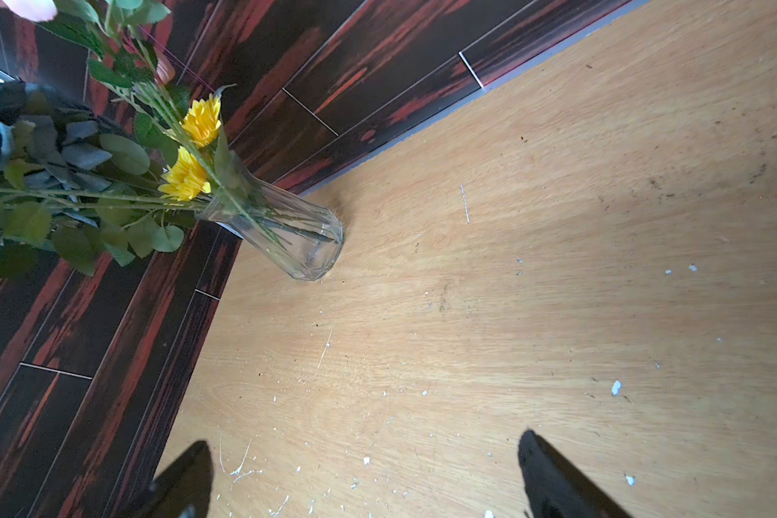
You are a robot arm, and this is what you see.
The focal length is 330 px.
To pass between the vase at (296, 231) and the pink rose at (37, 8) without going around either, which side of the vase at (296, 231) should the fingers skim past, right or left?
left
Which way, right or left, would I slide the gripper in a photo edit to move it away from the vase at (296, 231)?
right
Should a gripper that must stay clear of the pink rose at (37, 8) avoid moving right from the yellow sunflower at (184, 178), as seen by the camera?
no
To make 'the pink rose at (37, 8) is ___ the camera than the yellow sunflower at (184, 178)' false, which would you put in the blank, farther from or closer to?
farther from
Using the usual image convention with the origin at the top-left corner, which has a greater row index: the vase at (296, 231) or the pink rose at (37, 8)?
the vase
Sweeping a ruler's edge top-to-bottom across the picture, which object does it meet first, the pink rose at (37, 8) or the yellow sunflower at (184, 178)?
the pink rose
